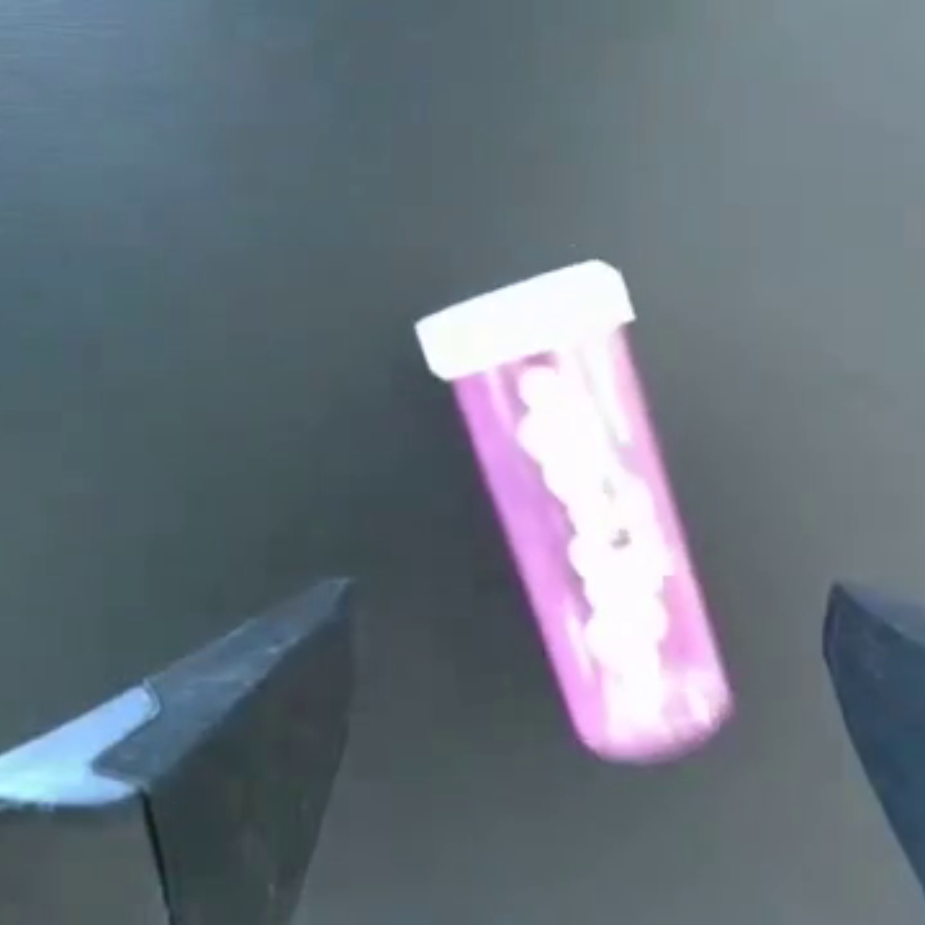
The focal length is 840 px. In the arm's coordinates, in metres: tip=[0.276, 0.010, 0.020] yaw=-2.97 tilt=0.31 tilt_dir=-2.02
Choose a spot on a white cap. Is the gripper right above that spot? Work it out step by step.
White cap: pixel (471, 348)
Spot straight below the gripper: (562, 580)
Gap right in the picture ≈ -0.017 m
Gap up in the picture ≈ 0.034 m
Picture right, in the arm's axes = (cos(yaw), sin(yaw)) = (cos(-2.97), sin(-2.97)) = (-0.985, -0.171)
Picture up, in the arm's axes = (-sin(yaw), cos(yaw)) = (0.171, -0.985)
Move = gap right * picture right + gap up * picture up = -0.017 * (-0.985, -0.171) + 0.034 * (0.171, -0.985) = (0.023, -0.031) m
Goal = tip + move = (0.276, 0.010) + (0.023, -0.031) = (0.299, -0.021) m
Length of the move = sqrt(0.023^2 + (-0.031)^2) = 0.039 m
Lined up (within 0.02 m)? 0.039 >= 0.02, so no
